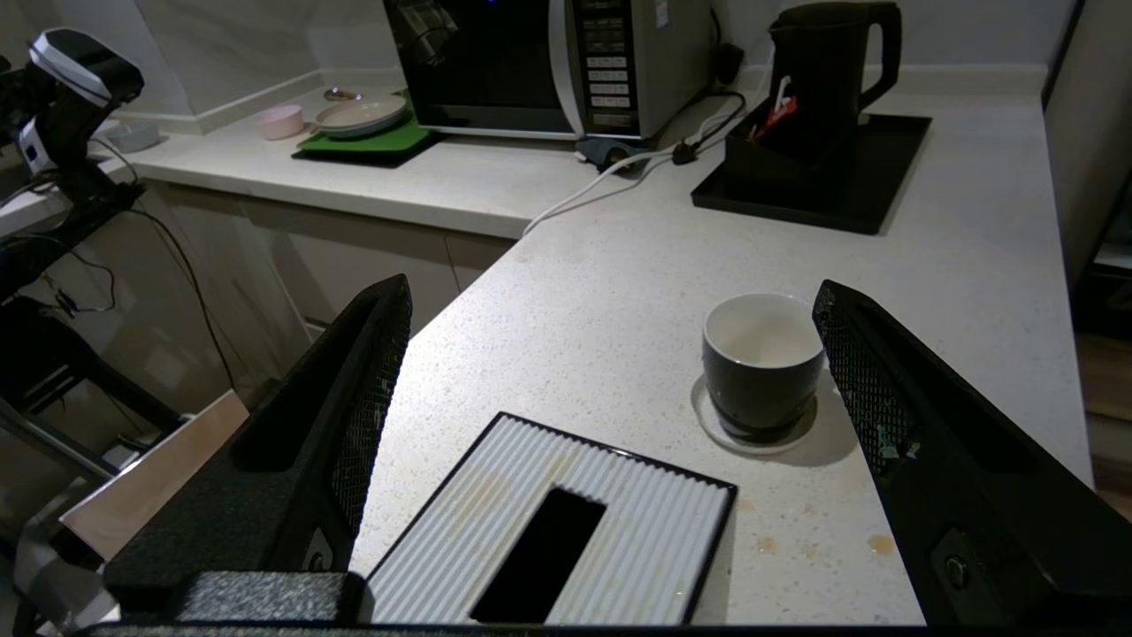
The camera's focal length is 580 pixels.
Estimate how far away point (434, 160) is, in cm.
107.3
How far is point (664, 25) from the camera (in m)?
0.898
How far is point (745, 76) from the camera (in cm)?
113.3
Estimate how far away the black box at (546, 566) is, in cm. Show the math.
Actual span ≈ 2.7 cm
Edge pixels: (514, 546), (566, 580)
Apparent span = √((566 - 514)² + (580 - 546)²) = 62 px
Depth = focal length × actual span / apparent span = 580 × 2.7 / 62 = 25.3 cm
